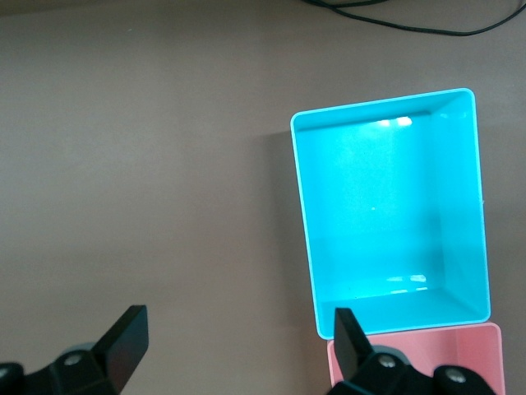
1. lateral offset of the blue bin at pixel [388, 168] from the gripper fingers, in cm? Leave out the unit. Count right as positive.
21.4
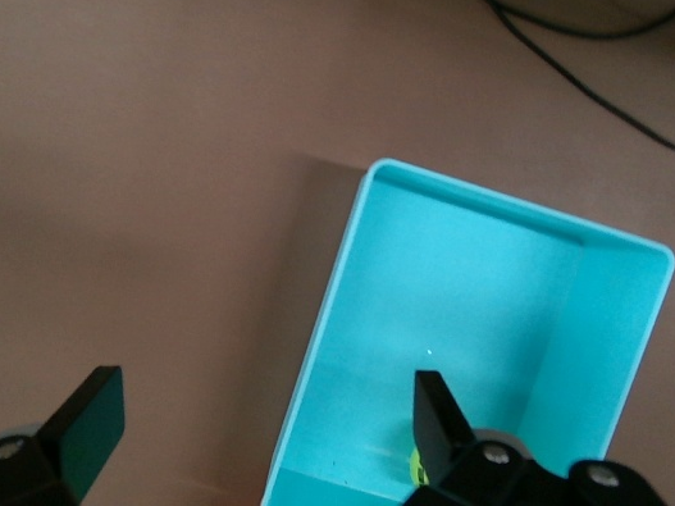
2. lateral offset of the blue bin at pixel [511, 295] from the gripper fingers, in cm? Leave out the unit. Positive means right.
20.6
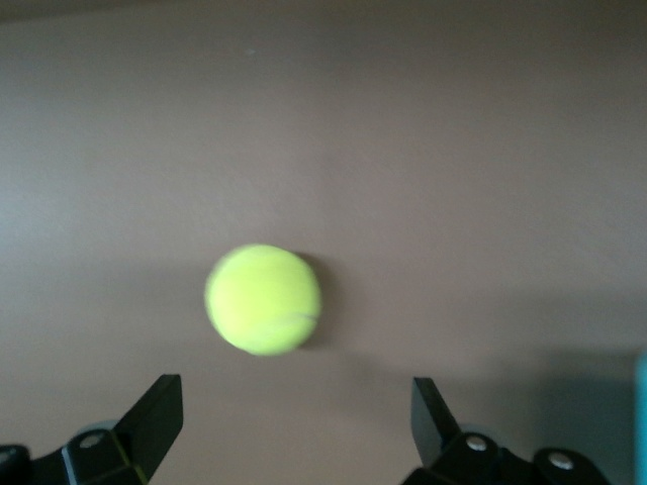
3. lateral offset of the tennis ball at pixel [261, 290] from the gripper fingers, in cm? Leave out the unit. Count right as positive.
-2.7
